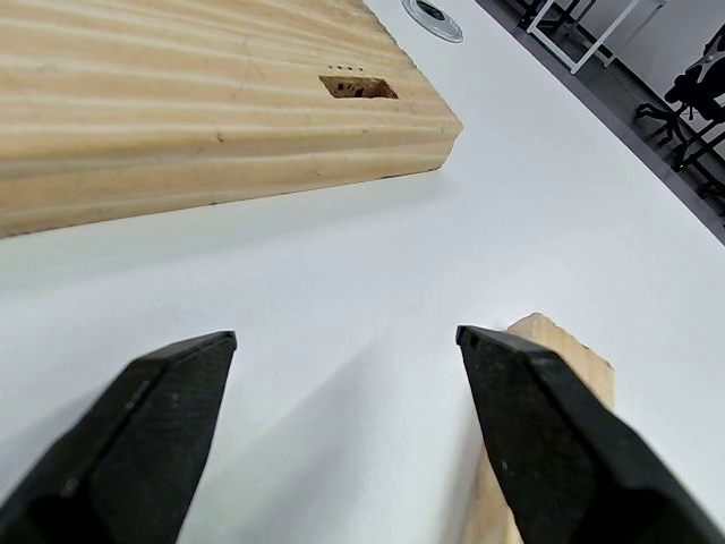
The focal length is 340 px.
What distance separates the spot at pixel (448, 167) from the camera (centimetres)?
21.2 centimetres
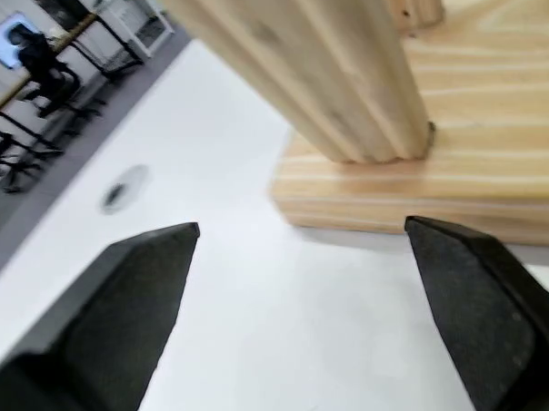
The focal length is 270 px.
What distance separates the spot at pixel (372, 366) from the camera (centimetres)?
10.6 centimetres
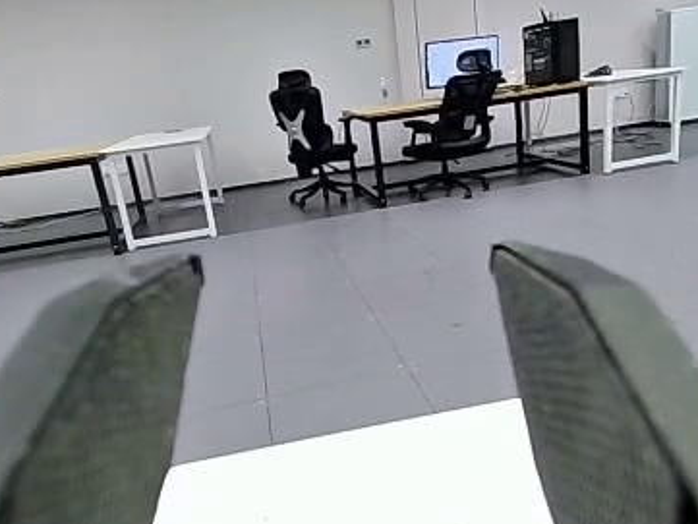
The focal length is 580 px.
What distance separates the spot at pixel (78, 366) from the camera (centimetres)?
6.2 centimetres
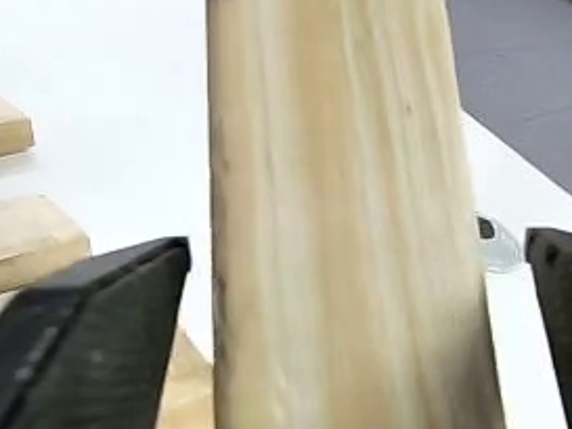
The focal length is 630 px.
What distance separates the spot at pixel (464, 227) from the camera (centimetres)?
9.2 centimetres
